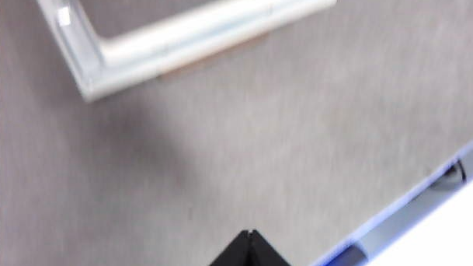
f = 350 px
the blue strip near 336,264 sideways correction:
right 87 mm
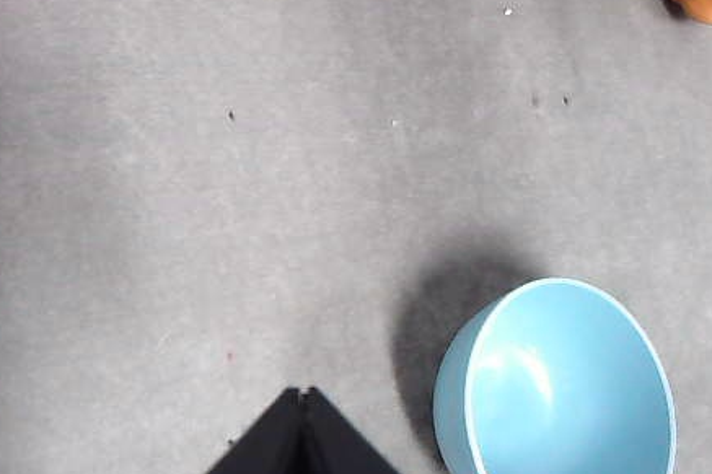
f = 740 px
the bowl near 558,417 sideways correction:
right 128 mm
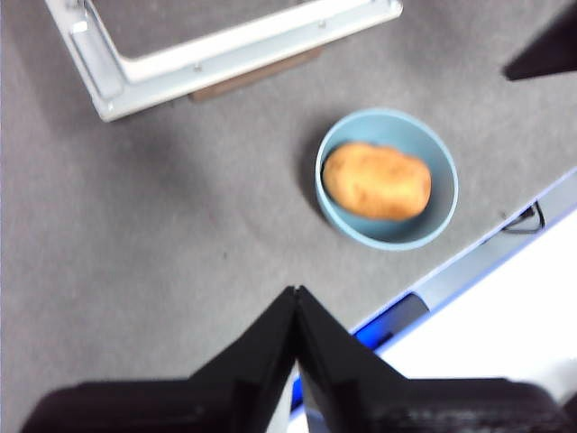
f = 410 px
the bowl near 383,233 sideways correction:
right 76 mm
